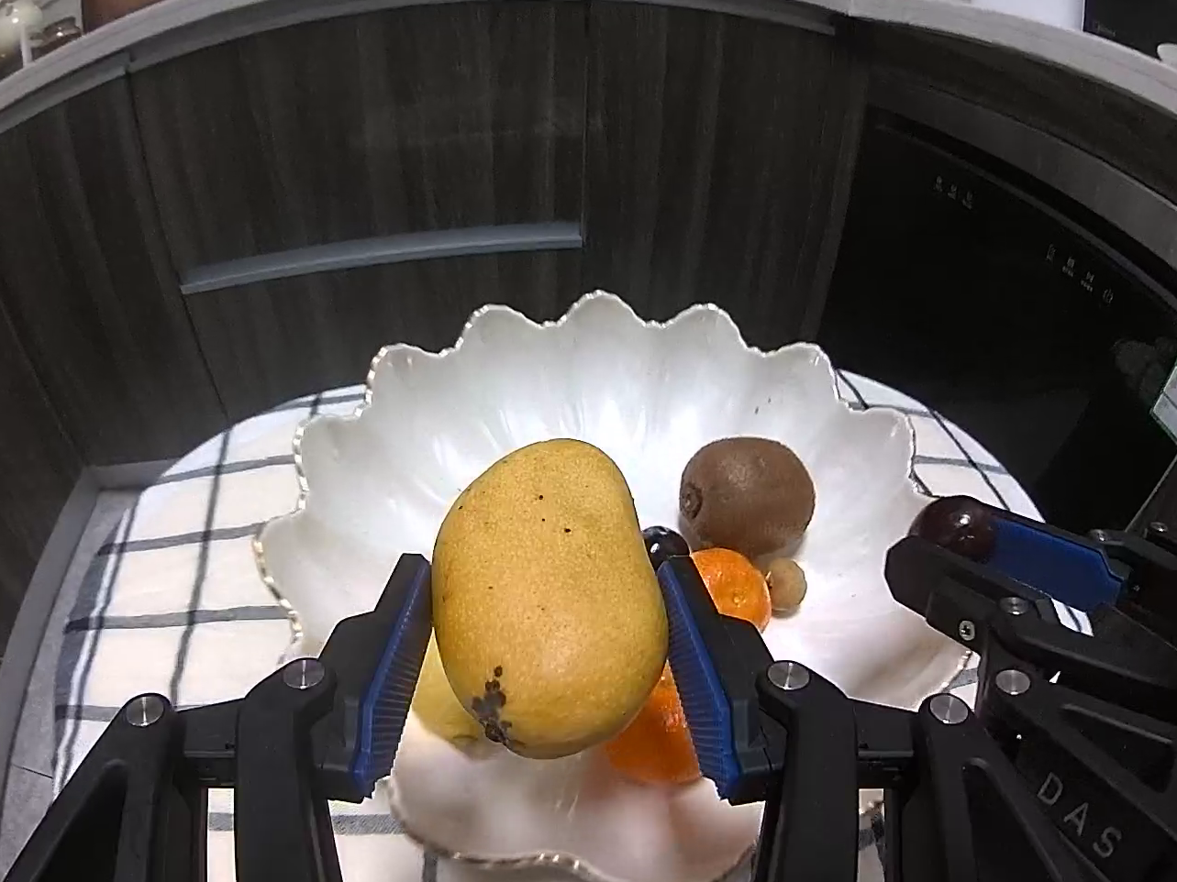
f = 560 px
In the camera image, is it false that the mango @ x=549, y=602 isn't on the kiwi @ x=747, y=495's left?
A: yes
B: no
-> A
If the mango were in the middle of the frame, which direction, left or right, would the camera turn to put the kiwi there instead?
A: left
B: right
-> B
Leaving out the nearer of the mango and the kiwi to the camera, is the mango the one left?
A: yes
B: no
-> B
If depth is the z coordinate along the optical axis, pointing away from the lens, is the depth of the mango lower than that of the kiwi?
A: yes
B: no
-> A
